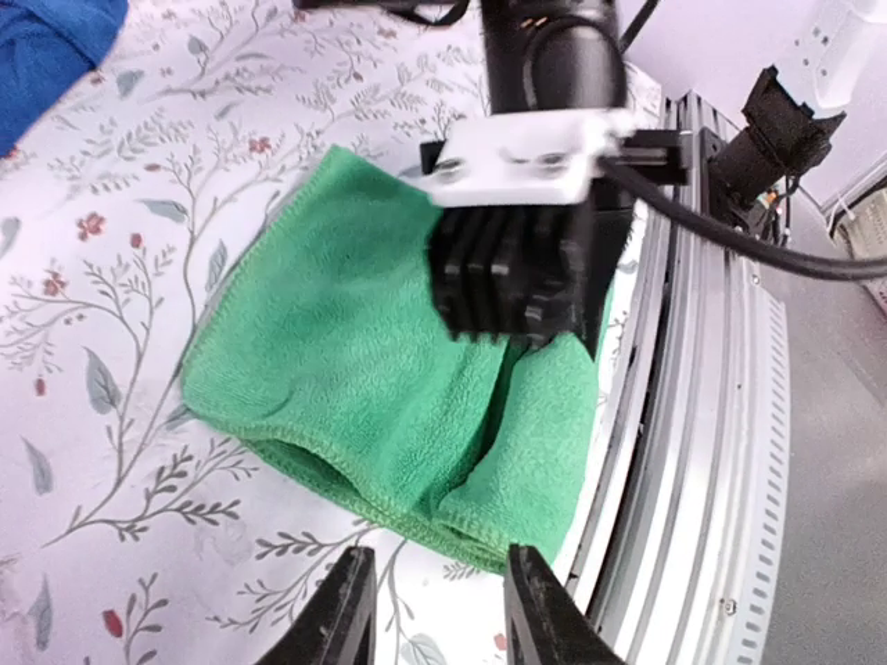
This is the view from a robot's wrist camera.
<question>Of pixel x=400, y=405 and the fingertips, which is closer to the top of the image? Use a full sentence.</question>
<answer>Pixel x=400, y=405 is nearer the top of the image than the fingertips.</answer>
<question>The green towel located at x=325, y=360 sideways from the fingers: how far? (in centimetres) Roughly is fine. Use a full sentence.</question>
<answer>The left/right displacement of the green towel relative to the tool tip is 4 cm left.</answer>
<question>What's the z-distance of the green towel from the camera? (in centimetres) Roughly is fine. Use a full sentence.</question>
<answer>The depth of the green towel is 18 cm.</answer>
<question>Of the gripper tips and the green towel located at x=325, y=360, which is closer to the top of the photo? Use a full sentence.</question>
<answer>The green towel located at x=325, y=360 is closer to the top edge than the gripper tips.</answer>
